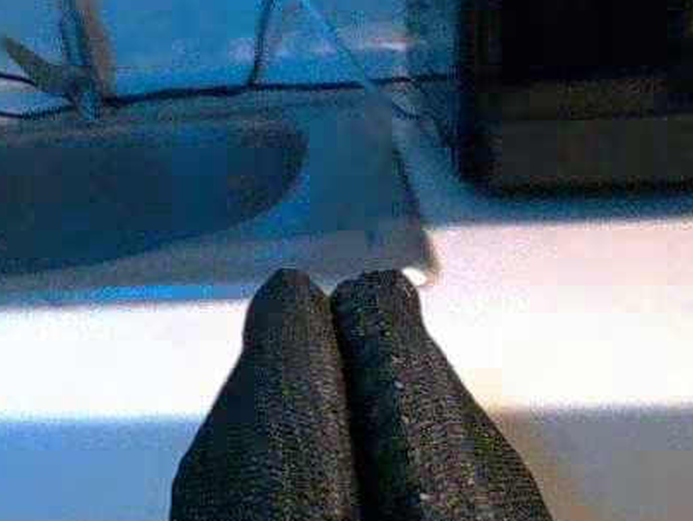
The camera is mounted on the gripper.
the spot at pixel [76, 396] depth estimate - 0.175 m
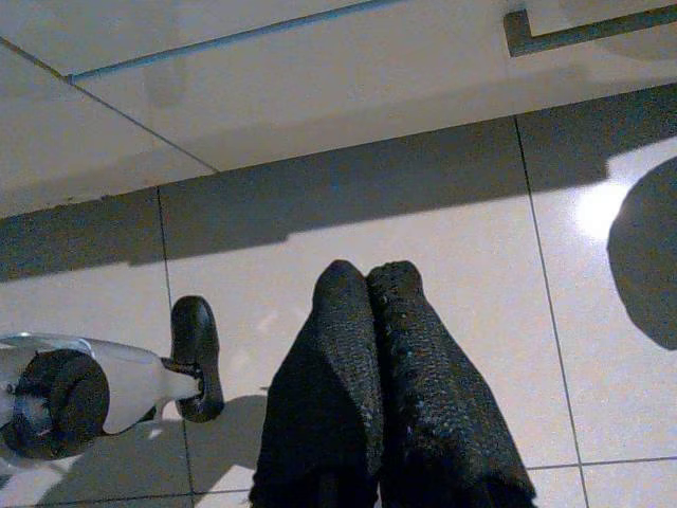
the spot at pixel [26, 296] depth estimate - 0.703 m
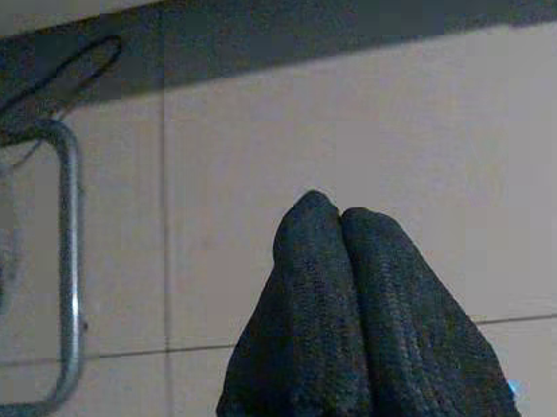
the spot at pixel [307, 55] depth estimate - 0.753 m
